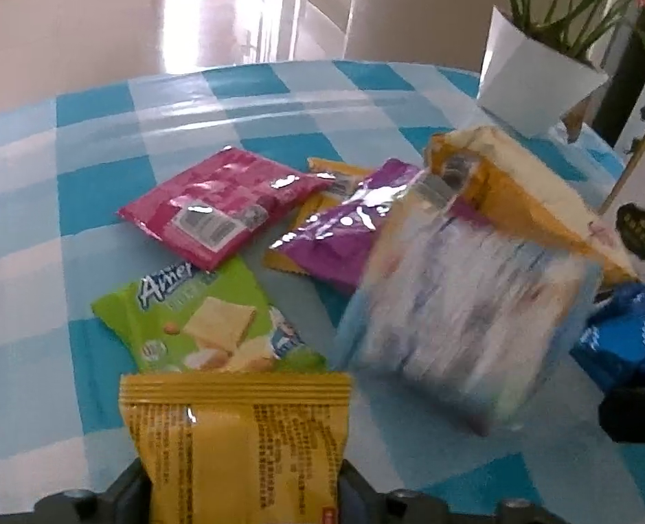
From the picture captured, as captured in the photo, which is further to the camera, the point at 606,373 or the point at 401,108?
the point at 401,108

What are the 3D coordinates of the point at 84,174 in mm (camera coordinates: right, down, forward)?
(-134, -55, 270)

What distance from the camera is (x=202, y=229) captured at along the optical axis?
0.22m

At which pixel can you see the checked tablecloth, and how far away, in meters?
[85, 163], 0.277 meters

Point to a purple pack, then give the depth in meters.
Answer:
(346, 231), 0.208 meters

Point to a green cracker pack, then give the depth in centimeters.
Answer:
[202, 327], 19.4 centimeters

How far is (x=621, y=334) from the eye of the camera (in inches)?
6.25

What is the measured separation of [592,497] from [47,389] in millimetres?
236

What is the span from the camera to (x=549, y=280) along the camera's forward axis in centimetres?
16.5

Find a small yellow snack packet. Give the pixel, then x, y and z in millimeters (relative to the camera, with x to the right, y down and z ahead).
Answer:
[236, 479], at (-21, 54, 119)

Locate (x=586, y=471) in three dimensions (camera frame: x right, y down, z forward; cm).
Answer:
(12.1, 8.5, 19.0)

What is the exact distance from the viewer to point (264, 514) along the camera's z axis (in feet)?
0.38

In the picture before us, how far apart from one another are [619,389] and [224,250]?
16.5 centimetres

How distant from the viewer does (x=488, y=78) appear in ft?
1.31

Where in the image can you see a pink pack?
(222, 207)

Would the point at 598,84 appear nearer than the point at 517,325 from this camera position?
No

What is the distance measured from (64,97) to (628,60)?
61.3cm

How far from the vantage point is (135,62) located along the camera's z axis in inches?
42.10

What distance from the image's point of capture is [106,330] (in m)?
0.20

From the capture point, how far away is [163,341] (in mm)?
186

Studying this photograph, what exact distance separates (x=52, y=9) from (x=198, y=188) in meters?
1.54

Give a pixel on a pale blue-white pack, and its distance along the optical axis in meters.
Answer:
[463,314], 0.171 meters

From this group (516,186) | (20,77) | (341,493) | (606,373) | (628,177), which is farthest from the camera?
(20,77)
